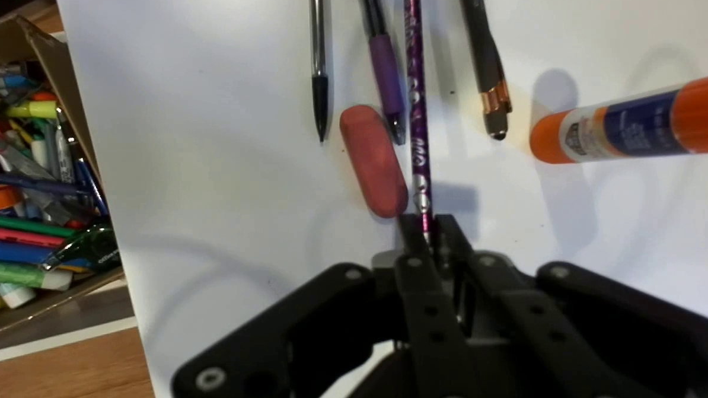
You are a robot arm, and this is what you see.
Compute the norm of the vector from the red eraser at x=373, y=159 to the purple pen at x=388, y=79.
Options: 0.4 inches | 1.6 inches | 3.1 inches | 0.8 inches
1.6 inches
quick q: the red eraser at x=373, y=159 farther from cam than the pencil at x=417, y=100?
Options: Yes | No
Yes
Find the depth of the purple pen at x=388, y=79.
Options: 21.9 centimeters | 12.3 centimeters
21.9 centimeters
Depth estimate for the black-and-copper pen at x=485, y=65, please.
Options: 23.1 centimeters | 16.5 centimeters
23.1 centimeters
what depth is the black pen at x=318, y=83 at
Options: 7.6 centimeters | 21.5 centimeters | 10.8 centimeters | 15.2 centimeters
21.5 centimeters
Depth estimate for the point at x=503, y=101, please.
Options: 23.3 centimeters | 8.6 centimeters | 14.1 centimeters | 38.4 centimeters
23.3 centimeters
